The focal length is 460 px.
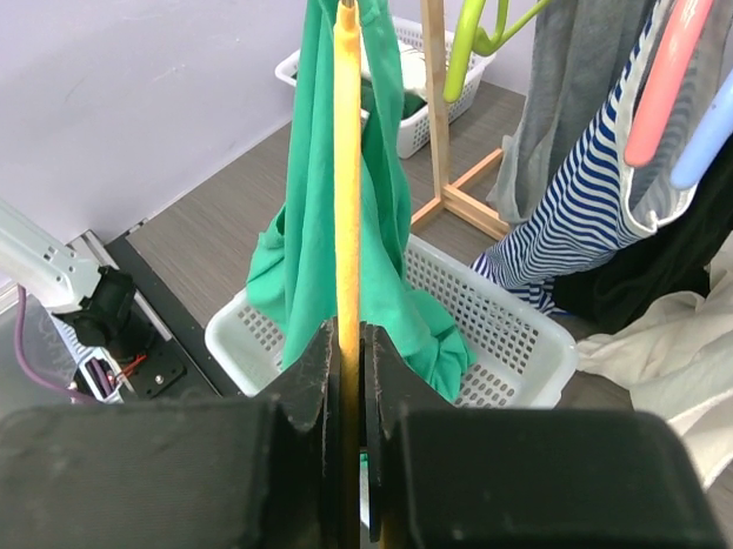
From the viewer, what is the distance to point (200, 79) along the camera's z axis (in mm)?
845

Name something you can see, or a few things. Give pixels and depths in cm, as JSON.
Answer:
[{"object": "basket", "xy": [515, 335], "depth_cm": 50.6}, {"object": "bar", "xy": [348, 171], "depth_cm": 10.8}]

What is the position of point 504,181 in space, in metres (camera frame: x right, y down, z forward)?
(0.140, -0.095, 0.470)

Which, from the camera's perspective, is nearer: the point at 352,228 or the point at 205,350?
the point at 352,228

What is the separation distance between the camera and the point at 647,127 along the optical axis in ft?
0.589

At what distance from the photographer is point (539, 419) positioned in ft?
0.108

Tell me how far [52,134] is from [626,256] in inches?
32.47

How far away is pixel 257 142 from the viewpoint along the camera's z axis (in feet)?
3.064

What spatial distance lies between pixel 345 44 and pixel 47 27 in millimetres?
785

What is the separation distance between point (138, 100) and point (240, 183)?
0.218 meters

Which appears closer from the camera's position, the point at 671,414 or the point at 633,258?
the point at 671,414

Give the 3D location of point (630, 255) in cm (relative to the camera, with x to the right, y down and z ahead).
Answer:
(20.5, -1.5, 35.6)

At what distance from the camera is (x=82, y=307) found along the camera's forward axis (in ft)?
1.772

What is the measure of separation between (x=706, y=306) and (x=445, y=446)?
571mm

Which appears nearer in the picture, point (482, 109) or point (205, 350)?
point (205, 350)

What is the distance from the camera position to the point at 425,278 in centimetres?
57.4

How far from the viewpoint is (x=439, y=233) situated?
70.0 centimetres

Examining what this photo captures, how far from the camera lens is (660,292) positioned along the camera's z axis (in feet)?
1.319
